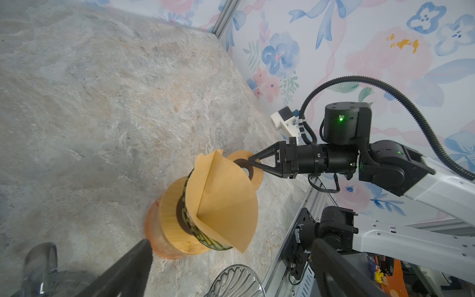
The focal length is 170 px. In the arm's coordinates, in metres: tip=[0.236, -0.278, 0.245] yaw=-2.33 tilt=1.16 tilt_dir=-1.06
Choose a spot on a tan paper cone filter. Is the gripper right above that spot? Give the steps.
Tan paper cone filter: pixel (223, 195)
Going straight down, the gripper lands at: (144, 266)
Offset right in the picture ≈ 0.047 m
Offset up in the picture ≈ 0.067 m
Picture right, in the arm's axes = (cos(yaw), sin(yaw)) = (cos(-2.33), sin(-2.33)) = (-0.688, -0.725)
Picture up, in the arm's axes = (-sin(yaw), cos(yaw)) = (0.725, -0.688)
Move = offset right × picture right + offset up × picture up = 0.047 × (-0.688, -0.725) + 0.067 × (0.725, -0.688) = (0.016, -0.080) m
New position = tip + move = (0.236, -0.278) + (0.016, -0.080) = (0.252, -0.358) m
Distance to move = √(0.016² + (-0.080)²) = 0.082 m
Lined up (within 0.02 m)? 0.082 ≥ 0.02, so no
